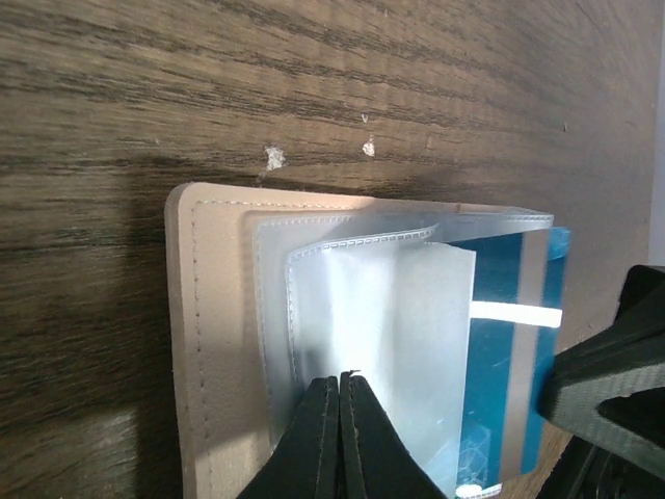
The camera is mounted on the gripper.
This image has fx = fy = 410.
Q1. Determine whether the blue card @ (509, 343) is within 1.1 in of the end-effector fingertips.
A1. no

